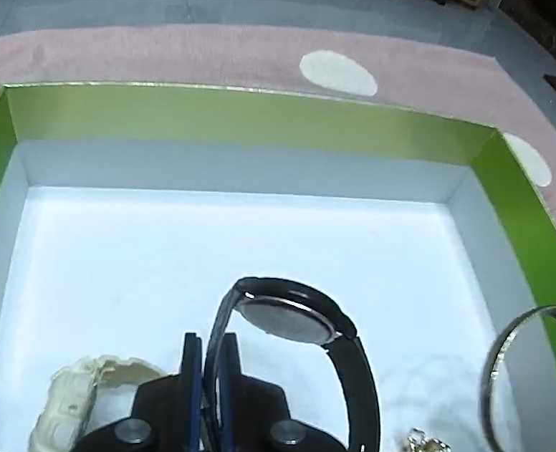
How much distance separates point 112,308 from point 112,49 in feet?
0.749

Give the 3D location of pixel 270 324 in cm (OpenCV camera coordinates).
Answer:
(-0.2, 2.9, 12.6)

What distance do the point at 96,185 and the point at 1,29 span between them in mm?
1243

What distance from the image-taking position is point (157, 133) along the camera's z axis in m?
0.209

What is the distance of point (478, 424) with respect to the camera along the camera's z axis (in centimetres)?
20.0

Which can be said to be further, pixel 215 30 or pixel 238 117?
pixel 215 30

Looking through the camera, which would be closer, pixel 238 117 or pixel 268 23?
pixel 238 117

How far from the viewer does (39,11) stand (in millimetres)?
1152

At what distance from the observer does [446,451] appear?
17.8cm

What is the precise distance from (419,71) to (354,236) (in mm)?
250

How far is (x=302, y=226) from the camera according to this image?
9.87 inches

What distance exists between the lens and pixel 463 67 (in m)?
0.453

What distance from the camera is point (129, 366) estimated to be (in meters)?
0.156

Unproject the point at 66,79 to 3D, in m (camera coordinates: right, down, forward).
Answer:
(-0.154, -0.111, 0.288)

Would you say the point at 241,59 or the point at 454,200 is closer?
the point at 454,200

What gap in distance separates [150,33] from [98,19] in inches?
41.33

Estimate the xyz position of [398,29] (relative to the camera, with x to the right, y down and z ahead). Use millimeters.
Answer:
(509, -780, 1607)

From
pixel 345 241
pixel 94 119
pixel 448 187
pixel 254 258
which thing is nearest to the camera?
pixel 94 119

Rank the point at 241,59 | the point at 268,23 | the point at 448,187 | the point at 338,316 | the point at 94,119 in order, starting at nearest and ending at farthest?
the point at 338,316 → the point at 94,119 → the point at 448,187 → the point at 241,59 → the point at 268,23

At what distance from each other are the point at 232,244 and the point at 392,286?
0.092 metres

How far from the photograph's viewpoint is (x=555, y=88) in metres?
1.754

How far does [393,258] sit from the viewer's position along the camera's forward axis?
0.253m

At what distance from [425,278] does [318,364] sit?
0.297 ft
